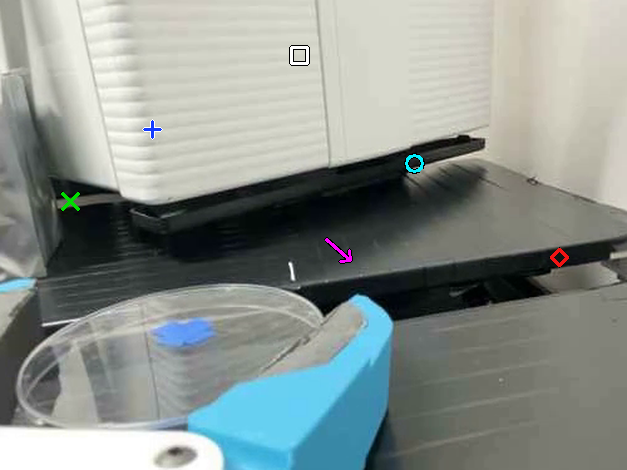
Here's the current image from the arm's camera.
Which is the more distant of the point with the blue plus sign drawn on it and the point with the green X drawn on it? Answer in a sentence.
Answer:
Probably the point with the green X drawn on it.
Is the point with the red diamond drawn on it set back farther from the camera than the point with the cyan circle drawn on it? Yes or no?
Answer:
no
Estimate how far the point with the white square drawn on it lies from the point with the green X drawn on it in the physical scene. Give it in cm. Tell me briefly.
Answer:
About 25.7 centimeters.
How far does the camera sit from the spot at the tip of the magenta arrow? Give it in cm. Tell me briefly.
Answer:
I'd estimate 30.8 centimeters.
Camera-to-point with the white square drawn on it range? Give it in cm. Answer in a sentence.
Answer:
The camera is 34.7 centimeters from the point with the white square drawn on it.
